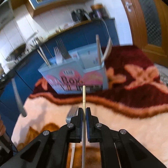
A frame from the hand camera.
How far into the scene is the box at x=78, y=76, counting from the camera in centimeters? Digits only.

19.2

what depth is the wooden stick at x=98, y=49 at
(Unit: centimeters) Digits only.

12.6

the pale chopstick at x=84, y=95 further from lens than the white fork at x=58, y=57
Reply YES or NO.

NO

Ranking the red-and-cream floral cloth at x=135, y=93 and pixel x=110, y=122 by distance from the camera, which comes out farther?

red-and-cream floral cloth at x=135, y=93

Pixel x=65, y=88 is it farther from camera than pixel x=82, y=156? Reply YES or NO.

YES

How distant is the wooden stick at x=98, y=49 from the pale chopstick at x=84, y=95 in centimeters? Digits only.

8.6

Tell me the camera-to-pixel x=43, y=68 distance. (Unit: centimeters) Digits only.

24.1

